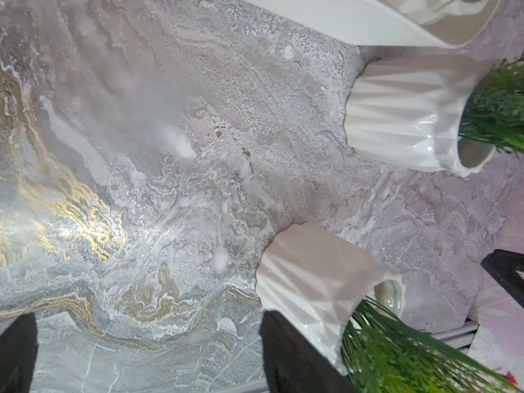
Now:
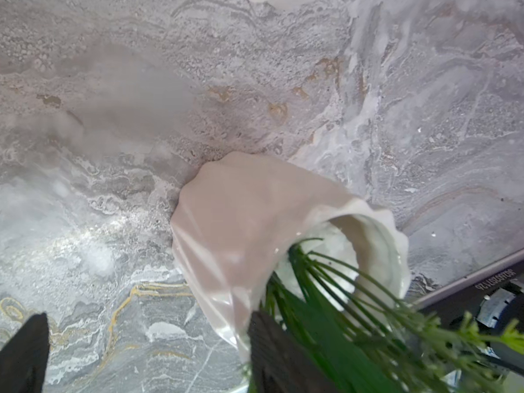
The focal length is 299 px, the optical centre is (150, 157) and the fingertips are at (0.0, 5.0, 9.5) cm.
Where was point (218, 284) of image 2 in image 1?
[322, 297]
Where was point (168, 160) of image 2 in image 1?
[278, 213]
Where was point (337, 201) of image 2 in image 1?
[392, 272]
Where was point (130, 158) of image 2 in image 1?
[262, 204]
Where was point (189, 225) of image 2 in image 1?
[291, 257]
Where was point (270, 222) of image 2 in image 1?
[360, 272]
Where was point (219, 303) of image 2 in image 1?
[318, 309]
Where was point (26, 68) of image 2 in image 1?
[245, 130]
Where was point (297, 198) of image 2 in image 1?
[373, 263]
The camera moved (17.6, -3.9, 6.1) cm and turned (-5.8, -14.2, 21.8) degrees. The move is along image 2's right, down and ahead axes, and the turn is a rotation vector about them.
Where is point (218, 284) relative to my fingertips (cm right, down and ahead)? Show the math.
In image 1: (322, 297)
Lens distortion: small
With the camera's turn undone = (322, 297) rotated by (5.8, 14.2, -21.8) degrees = (475, 187)
Shift in x = 475 − 218 = 257 px
Pixels from centre = 475 − 150 = 325 px
Depth = (focal length × move right − pixels from centre × move ahead) / shift = (299 × 17.6 − 325 × 6.1) / 257 = (5262.4 − 1982.5) / 257 = 3279.9 / 257 = 12.8 cm
Right of the camera ≈ 2.9 cm
Down from the camera ≈ 5.1 cm
From the fingertips = (right, down, depth) − fingertips = (2.9, 5.1, 12.8) − (0.0, 5.0, 9.5) = (2.9, 0.1, 3.3) cm
Would closing now pinch that exact spot? no
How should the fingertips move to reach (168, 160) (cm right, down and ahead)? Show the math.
In image 1: (278, 213)
Lens distortion: small
With the camera's turn undone = (278, 213) rotated by (5.8, 14.2, -21.8) degrees = (384, 115)
Shift in x = 384 − 168 = 216 px
Pixels from centre = 384 − 150 = 234 px
Depth = (focal length × move right − pixels from centre × move ahead) / shift = (299 × 17.6 − 234 × 6.1) / 216 = (5262.4 − 1427.4) / 216 = 3835 / 216 = 17.8 cm
Right of the camera = (x − centre x) × depth / focal length = (168 − 150) × 17.8 / 299 = 1.1 cm
Down from the camera = (y − centre y) × depth / focal length = (160 − 157) × 17.8 / 299 = 0.2 cm
From the fingertips = (right, down, depth) − fingertips = (1.1, 0.2, 17.8) − (0.0, 5.0, 9.5) = (1.1, -4.8, 8.3) cm
Would closing now pinch that exact spot? no
